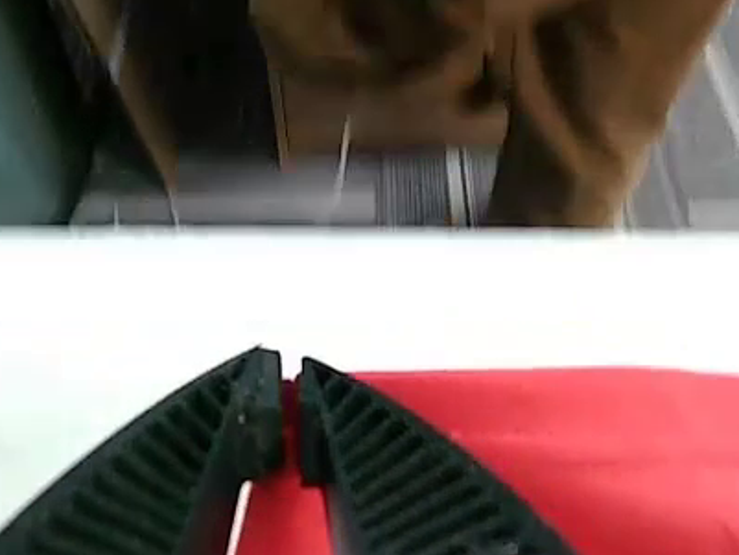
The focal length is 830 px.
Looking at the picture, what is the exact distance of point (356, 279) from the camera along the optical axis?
1.173ft

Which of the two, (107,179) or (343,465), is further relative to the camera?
(107,179)

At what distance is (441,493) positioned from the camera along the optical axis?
10.2 centimetres

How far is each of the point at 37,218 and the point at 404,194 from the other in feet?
1.888

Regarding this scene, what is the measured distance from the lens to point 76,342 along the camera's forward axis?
0.339 metres

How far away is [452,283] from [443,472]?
253mm

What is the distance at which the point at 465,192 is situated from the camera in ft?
4.418

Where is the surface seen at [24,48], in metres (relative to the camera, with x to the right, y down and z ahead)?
(-0.473, -0.313, 1.108)

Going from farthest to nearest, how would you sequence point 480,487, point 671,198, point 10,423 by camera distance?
point 671,198
point 10,423
point 480,487

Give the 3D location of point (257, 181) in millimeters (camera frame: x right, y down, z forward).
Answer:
(-187, -159, 1370)

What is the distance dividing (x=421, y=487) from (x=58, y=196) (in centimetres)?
130.4

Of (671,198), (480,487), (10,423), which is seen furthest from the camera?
(671,198)

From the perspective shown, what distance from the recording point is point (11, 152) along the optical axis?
1.138 meters

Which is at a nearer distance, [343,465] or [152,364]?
[343,465]

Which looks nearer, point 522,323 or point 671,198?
point 522,323

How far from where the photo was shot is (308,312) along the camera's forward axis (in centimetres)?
34.8

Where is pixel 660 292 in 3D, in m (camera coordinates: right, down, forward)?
(0.121, 0.006, 0.356)

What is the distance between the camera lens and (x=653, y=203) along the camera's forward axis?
131.2 cm

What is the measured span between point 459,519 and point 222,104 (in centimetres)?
144.7

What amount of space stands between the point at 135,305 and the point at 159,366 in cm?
3.3

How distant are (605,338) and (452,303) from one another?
62 millimetres

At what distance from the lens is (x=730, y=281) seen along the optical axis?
0.359 meters

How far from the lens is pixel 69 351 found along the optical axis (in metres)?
0.337
